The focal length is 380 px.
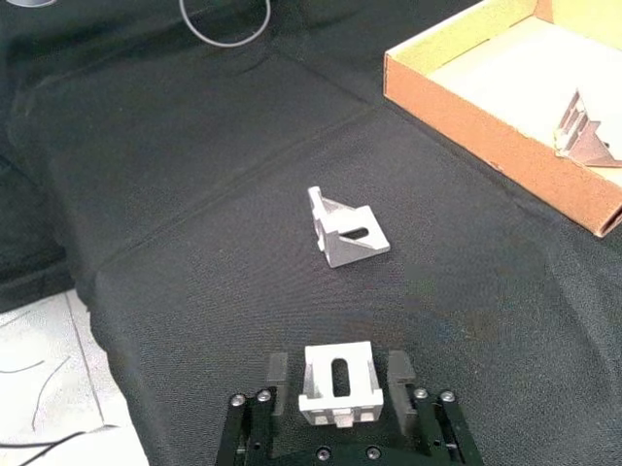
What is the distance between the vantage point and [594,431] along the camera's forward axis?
17.6cm

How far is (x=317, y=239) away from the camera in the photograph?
25.4 cm

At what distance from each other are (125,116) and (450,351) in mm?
335

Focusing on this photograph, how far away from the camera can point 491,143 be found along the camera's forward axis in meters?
0.263

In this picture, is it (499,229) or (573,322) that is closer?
(573,322)

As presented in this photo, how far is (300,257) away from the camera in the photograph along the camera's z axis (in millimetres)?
246

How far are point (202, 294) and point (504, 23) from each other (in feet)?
1.221

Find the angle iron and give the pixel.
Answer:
(337, 383)

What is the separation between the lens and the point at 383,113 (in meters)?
0.321

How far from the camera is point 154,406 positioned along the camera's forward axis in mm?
204

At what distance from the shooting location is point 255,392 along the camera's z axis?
0.201 meters

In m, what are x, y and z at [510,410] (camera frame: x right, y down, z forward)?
(0.097, 0.086, 0.184)

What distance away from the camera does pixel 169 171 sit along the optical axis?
30.5 cm

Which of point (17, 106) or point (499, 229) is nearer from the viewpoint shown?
point (499, 229)

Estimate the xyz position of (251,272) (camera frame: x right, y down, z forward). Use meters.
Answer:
(-0.038, 0.025, 0.244)

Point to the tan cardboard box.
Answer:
(486, 108)

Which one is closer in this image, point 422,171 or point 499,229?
point 499,229

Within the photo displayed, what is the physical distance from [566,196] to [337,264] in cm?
14.9

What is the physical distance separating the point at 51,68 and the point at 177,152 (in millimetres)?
231
